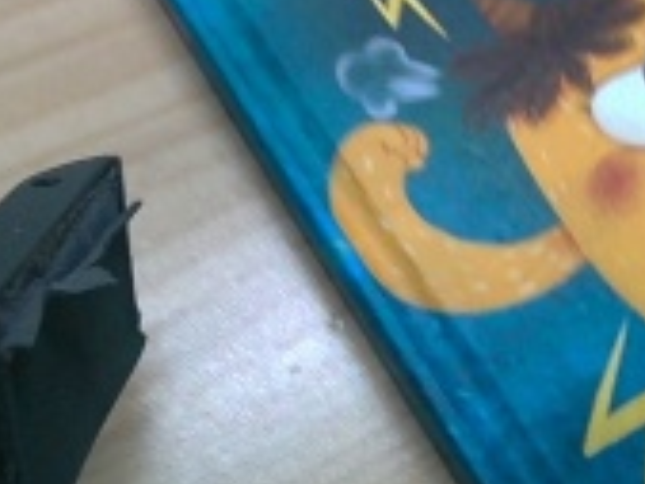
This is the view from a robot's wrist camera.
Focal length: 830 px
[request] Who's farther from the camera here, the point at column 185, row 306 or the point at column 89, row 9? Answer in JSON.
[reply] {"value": "point at column 89, row 9"}
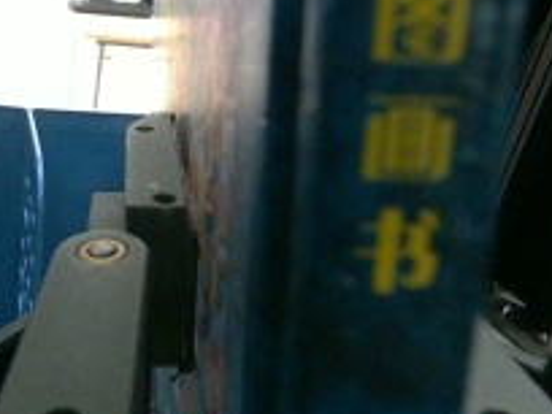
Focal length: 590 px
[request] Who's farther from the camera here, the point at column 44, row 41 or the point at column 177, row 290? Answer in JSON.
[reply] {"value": "point at column 44, row 41"}
